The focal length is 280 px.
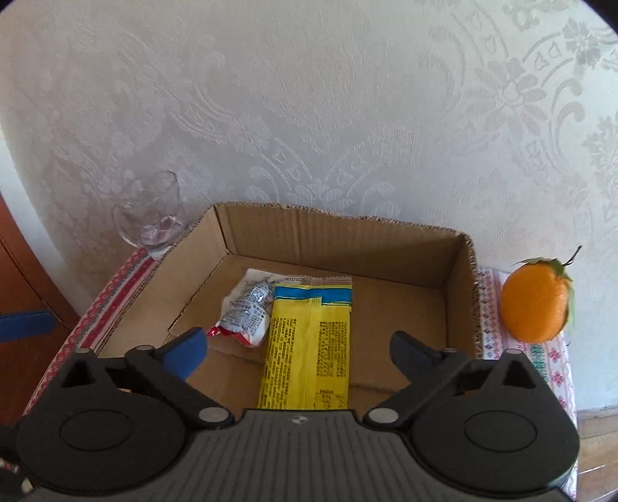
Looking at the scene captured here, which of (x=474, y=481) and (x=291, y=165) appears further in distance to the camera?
(x=291, y=165)

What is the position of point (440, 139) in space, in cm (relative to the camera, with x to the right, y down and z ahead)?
(12.7, -11.3, 21.9)

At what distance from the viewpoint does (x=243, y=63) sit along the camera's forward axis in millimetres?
219

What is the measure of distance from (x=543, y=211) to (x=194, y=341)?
0.332m

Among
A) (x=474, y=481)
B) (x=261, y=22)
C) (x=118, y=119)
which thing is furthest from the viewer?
(x=118, y=119)

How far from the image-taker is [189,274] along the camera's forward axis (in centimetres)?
26.7

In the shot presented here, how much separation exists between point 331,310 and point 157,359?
165 millimetres

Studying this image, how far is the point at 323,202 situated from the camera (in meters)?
0.306

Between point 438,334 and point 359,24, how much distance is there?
10.72 inches

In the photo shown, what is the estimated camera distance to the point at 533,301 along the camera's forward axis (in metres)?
0.193

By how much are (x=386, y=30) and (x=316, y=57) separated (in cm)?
6.7

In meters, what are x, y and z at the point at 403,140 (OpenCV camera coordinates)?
(0.094, -0.113, 0.232)

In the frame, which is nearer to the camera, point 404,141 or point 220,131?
point 404,141

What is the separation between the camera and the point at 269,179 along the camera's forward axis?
305 mm

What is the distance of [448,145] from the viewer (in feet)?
0.720

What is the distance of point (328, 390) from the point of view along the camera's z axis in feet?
0.616

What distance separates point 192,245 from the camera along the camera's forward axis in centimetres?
26.3

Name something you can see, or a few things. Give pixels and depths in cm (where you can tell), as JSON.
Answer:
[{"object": "glass mug", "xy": [154, 224]}, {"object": "shallow cardboard box", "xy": [340, 239], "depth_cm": 26.5}, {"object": "orange", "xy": [537, 301], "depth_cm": 19.0}]
